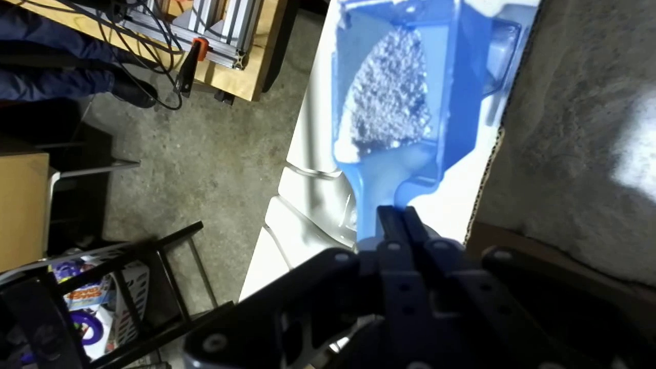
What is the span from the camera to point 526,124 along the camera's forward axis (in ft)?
1.276

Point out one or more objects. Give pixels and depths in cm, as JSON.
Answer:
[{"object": "light blue scoop", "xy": [379, 185], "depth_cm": 16.9}]

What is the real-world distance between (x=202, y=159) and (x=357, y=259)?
5.570ft

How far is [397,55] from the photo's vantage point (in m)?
0.167

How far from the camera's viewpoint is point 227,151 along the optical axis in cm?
164.4

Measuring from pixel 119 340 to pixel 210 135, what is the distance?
1.089 metres

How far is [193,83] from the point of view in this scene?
2.247ft

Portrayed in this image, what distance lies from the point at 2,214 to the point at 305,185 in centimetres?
126.1

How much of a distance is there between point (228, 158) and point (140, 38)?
0.948m

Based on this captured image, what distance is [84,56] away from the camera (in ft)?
4.783

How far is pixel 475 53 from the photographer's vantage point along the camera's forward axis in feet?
0.529

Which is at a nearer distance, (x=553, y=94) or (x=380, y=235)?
(x=380, y=235)

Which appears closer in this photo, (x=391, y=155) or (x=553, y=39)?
(x=391, y=155)

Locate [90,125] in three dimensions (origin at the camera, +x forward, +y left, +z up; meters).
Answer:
(1.908, 1.215, 0.313)

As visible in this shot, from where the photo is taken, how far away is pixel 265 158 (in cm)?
158.1

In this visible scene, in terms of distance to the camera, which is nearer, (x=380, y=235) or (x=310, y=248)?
(x=380, y=235)

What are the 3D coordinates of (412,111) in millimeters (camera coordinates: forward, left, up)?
(169, -37, 34)

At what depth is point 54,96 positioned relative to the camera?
55.32 inches
